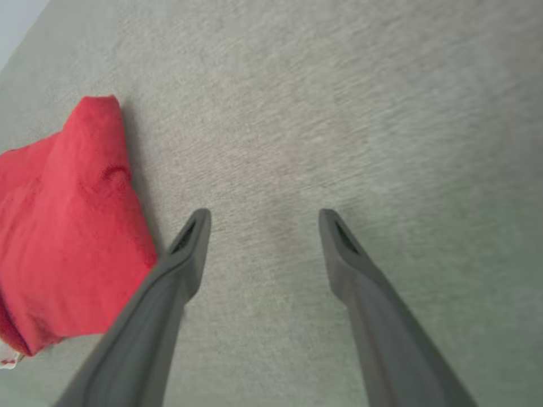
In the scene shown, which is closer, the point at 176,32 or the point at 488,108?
the point at 488,108

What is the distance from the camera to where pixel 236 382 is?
0.470ft

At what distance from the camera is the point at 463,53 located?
103 millimetres

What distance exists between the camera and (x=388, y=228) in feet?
0.369

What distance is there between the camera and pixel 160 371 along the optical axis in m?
0.063

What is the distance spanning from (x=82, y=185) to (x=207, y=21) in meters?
0.121

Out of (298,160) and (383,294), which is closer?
(383,294)

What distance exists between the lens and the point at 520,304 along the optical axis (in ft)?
0.307

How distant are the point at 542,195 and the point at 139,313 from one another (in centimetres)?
12.8

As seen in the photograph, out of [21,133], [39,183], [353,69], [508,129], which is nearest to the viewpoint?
[508,129]

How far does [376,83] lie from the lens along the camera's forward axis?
11.6cm

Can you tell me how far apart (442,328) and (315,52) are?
126 mm

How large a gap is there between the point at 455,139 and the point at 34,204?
0.256m

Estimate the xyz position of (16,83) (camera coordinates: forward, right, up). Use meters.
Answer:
(0.315, -0.312, 0.147)

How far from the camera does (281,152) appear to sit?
133 mm

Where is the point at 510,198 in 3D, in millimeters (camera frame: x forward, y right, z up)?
(96, 82, 2)

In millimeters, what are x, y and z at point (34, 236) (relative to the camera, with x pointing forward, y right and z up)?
(177, -158, -22)

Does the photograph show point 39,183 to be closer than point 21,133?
Yes

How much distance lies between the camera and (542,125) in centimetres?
9.2

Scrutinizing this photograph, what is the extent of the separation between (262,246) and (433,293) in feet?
0.241

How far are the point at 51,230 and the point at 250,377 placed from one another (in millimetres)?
148

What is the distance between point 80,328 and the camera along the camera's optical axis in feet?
0.605

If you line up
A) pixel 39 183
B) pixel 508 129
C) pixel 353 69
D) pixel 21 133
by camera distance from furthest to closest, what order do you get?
pixel 21 133, pixel 39 183, pixel 353 69, pixel 508 129
